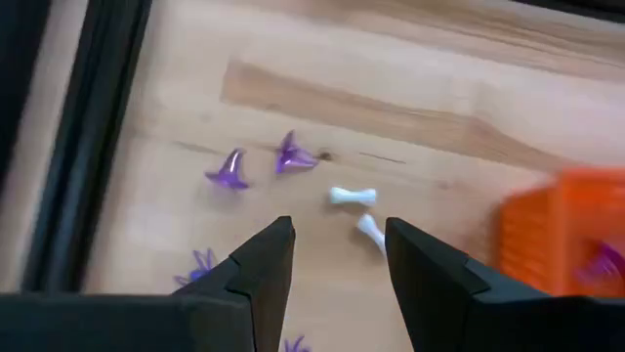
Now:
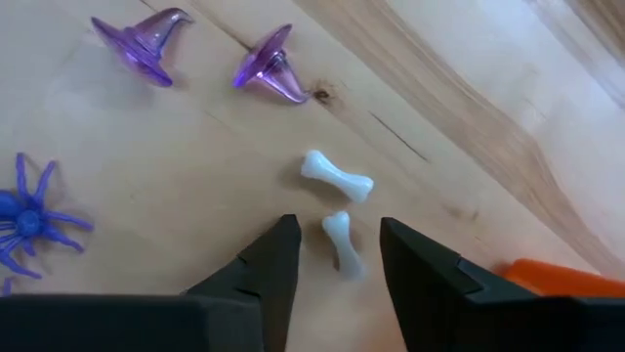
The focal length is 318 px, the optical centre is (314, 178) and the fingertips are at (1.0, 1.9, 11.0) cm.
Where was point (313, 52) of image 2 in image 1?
[311, 136]
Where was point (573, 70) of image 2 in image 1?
[482, 65]
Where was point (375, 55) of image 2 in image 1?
[345, 121]
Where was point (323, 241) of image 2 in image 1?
[363, 237]
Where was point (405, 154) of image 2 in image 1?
[389, 165]
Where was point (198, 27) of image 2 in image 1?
[249, 152]
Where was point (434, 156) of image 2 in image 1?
[408, 158]
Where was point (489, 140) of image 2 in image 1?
[441, 131]
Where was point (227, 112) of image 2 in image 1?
[279, 188]
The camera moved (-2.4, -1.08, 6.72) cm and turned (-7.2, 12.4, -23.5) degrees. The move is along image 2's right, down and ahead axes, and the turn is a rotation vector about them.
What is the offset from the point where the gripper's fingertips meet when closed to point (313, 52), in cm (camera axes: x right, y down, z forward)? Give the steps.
Same point in image 1: (311, 136)
Lens distortion: small
With the camera's turn undone = (311, 136) rotated by (7.2, -12.4, 23.5) degrees = (268, 82)
Shift in x = 268 - 313 = -45 px
Pixels from centre = 268 - 314 = -46 px
Depth = (focal length * move right - pixels from centre * move ahead) / shift = (318 * (-2.4) - (-46) * 6.72) / (-45) = (-763.2 - (-309.12)) / (-45) = -454.08 / (-45) = 10.1 cm
Right of the camera = (x - centre x) * depth / focal length = (313 - 314) * 10.1 / 318 = 0.0 cm
Down from the camera = (y - centre y) * depth / focal length = (52 - 178) * 10.1 / 318 = -4.0 cm
From the fingertips = (right, down, depth) - fingertips = (0.0, -4.0, 10.1) - (1.0, 1.9, 11.0) = (-1.0, -5.9, -0.9) cm
Is that point where the fingertips would close? no
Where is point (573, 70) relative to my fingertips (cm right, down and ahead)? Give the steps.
Same point in image 1: (482, 65)
Lens distortion: small
With the camera's turn undone = (482, 65) rotated by (7.2, -12.4, 23.5) degrees = (444, 93)
Shift in x = 444 - 573 = -129 px
Pixels from centre = 444 - 314 = 130 px
Depth = (focal length * move right - pixels from centre * move ahead) / shift = (318 * (-2.4) - 130 * 6.72) / (-129) = (-763.2 - 873.6) / (-129) = -1636.8 / (-129) = 12.7 cm
Right of the camera ≈ 10.5 cm
Down from the camera ≈ -4.4 cm
From the fingertips = (right, down, depth) - fingertips = (10.5, -4.4, 12.7) - (1.0, 1.9, 11.0) = (9.5, -6.3, 1.7) cm
Is that point where the fingertips would close? no
